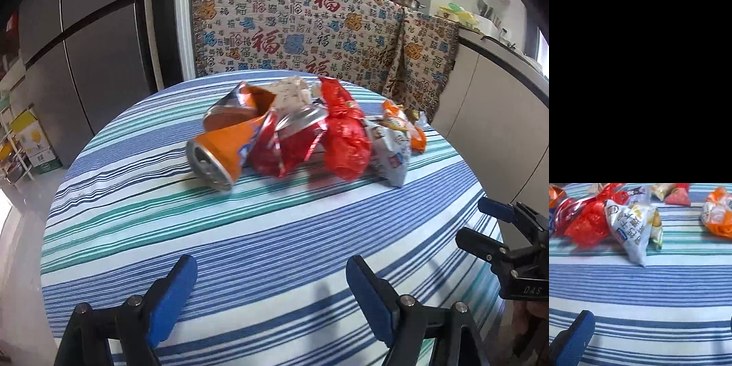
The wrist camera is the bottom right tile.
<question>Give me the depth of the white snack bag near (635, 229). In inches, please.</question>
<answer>approx. 7 in</answer>
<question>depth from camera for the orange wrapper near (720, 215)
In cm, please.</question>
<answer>approx. 19 cm</answer>
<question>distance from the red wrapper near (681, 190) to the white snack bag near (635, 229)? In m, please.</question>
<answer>approx. 0.15 m</answer>
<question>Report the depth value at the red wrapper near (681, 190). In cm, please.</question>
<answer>approx. 26 cm</answer>
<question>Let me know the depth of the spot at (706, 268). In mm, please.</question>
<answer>approx. 178 mm</answer>
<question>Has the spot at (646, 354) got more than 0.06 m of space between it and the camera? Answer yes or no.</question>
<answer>yes</answer>
